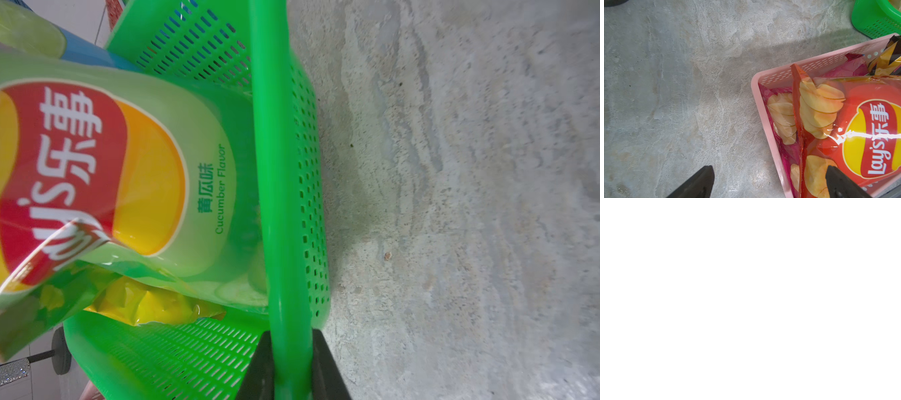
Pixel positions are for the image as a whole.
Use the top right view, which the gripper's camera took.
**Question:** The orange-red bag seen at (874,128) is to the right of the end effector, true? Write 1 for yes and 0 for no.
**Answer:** 1

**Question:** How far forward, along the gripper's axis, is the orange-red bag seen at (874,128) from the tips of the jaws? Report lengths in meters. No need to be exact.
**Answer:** 0.04 meters

